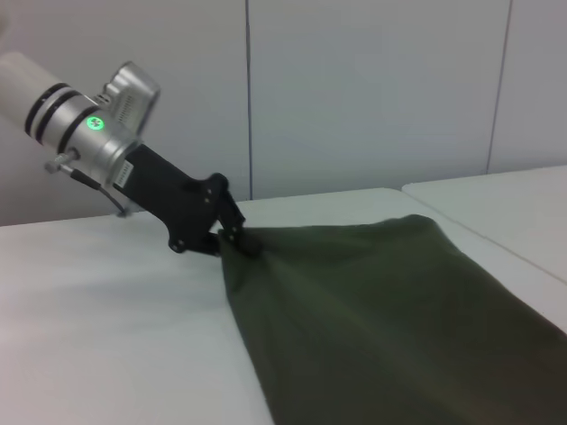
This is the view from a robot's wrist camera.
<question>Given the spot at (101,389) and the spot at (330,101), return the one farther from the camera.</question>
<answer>The spot at (330,101)</answer>
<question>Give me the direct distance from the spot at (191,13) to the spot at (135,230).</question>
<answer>286 mm</answer>
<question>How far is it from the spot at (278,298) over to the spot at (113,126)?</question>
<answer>210 mm</answer>
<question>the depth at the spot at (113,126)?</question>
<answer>484 mm</answer>
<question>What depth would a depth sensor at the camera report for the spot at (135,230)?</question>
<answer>657 mm</answer>
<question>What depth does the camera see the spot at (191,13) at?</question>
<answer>705 mm</answer>
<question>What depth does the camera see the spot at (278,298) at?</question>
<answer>473 mm</answer>
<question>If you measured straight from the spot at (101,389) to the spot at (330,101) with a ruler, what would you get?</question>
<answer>538 mm</answer>
